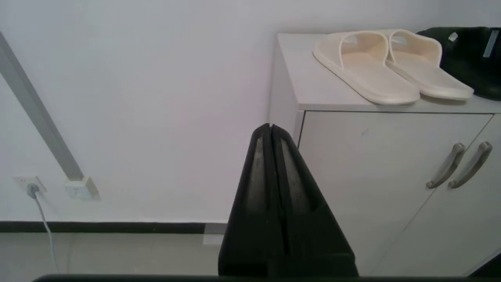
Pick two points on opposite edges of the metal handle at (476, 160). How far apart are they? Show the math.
Actual size ≈ 7.4 cm
Endpoints: (454, 188), (489, 144)
Apparent size = sqrt((489 - 454)^2 + (188 - 144)^2) = 56 px
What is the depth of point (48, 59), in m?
0.457
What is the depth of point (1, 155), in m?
0.590
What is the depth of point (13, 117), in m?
0.526
